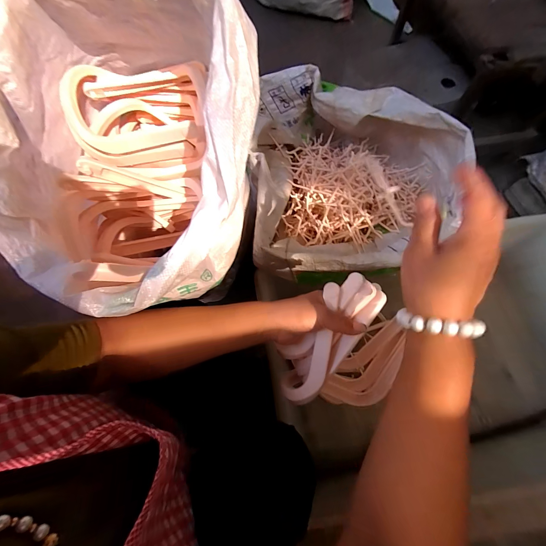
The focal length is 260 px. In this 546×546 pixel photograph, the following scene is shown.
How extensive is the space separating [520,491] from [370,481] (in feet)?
1.638

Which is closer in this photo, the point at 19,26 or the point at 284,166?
the point at 19,26

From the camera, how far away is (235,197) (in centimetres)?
27.2

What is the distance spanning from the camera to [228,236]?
34.5cm

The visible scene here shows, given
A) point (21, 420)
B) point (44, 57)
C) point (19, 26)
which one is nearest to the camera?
point (21, 420)

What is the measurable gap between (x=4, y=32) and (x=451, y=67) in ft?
4.228

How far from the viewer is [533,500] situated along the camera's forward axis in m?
0.459

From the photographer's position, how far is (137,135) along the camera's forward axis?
1.188 ft

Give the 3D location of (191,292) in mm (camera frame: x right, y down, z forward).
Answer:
(-105, 24, 342)

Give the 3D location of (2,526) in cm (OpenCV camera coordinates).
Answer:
(-15.2, 14.1, 15.2)

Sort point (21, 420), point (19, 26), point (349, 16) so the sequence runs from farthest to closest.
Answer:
1. point (349, 16)
2. point (19, 26)
3. point (21, 420)

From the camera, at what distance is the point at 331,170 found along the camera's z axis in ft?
2.421

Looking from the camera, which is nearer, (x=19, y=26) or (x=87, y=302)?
(x=87, y=302)

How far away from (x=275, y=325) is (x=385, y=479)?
0.602 ft

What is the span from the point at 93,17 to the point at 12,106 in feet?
0.509

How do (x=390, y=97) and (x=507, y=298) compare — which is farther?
(x=507, y=298)

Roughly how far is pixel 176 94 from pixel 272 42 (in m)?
1.827

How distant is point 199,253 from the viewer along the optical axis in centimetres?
28.3

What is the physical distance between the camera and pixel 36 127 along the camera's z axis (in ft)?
1.184

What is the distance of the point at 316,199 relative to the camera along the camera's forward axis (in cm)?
71.9

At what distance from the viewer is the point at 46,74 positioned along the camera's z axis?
36.2cm

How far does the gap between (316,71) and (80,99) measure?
637 millimetres

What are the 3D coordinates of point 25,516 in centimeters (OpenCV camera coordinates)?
(-14.8, 14.5, 16.1)
